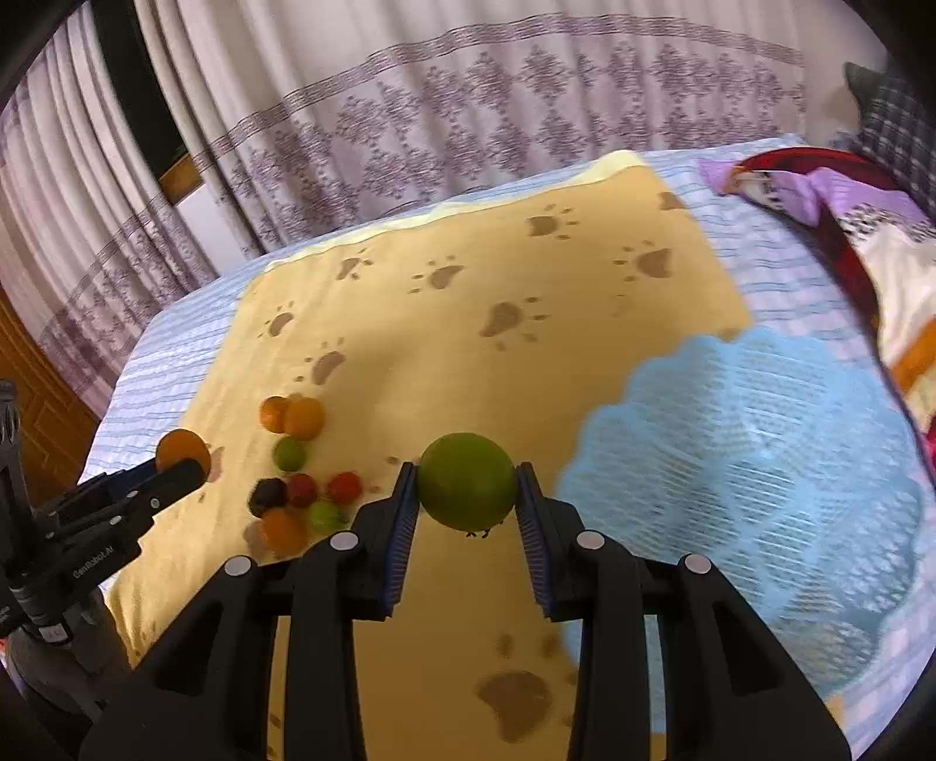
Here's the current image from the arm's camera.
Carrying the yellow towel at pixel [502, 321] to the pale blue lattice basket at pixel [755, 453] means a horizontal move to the right in the frame.
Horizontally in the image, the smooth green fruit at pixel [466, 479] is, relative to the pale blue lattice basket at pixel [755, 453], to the left.
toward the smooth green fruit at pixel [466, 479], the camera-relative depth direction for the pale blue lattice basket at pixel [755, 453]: closer
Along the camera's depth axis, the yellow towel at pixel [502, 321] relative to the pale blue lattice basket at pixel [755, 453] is farther.
